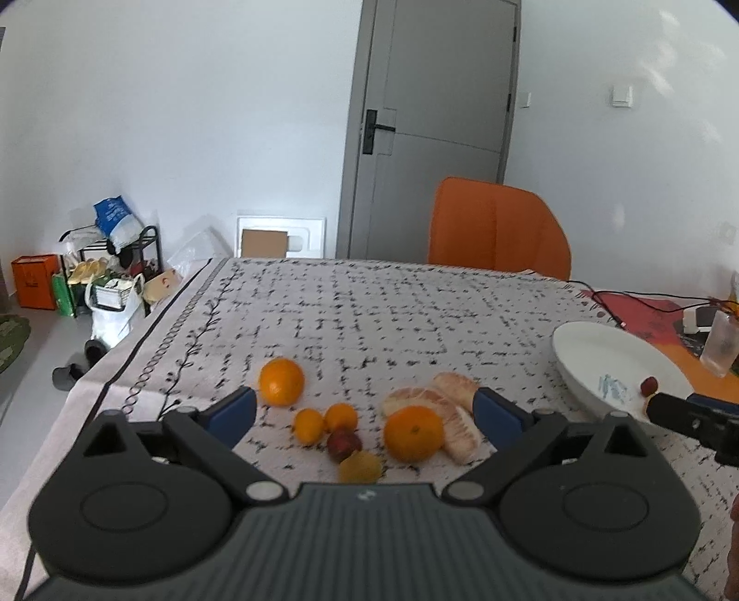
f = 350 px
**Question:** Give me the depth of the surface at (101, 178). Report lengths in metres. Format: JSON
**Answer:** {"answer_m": 1.41}

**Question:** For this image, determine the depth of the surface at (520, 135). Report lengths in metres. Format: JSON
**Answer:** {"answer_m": 1.52}

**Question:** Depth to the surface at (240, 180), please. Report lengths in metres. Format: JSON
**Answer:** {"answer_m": 1.59}

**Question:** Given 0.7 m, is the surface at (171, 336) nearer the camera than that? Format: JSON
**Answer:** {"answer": true}

